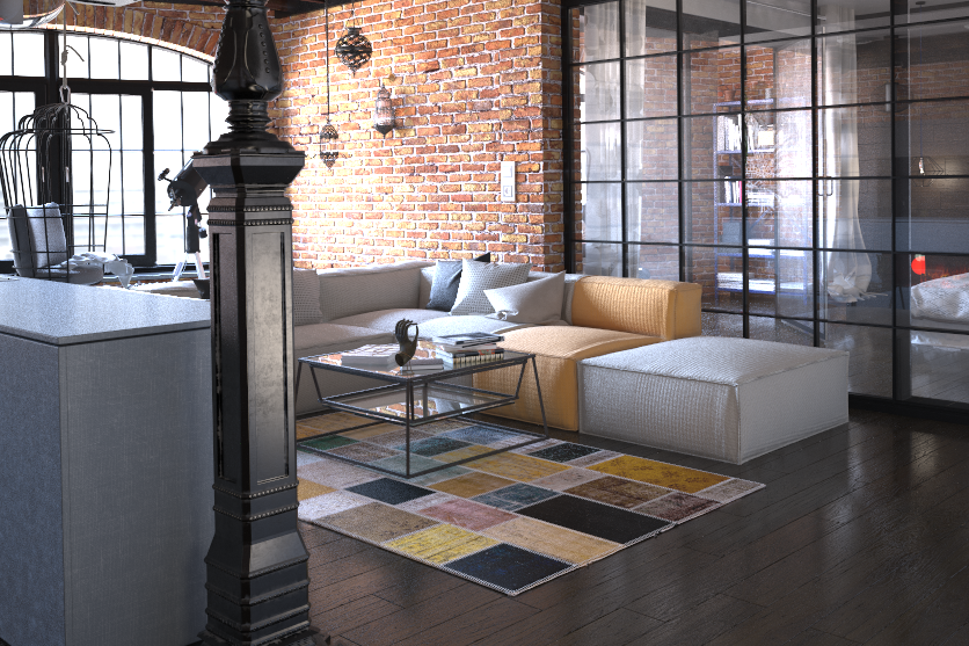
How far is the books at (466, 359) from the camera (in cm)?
460.8
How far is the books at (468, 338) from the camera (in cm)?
461.0
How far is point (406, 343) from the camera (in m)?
4.200
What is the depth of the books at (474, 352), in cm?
460.9
